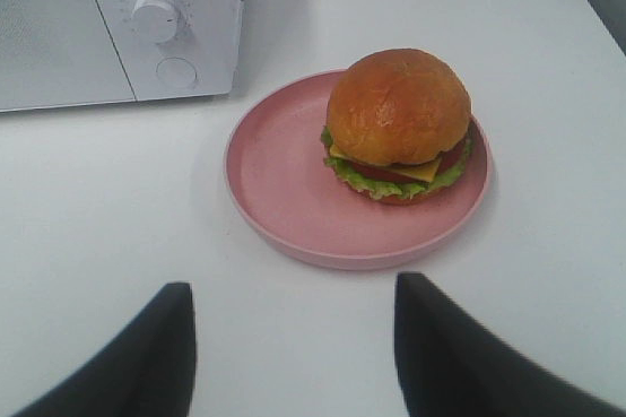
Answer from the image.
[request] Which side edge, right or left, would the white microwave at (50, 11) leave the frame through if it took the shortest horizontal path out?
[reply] left
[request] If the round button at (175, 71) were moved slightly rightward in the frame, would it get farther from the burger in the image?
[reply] no
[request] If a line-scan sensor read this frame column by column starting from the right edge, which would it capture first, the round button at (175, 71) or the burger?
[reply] the burger
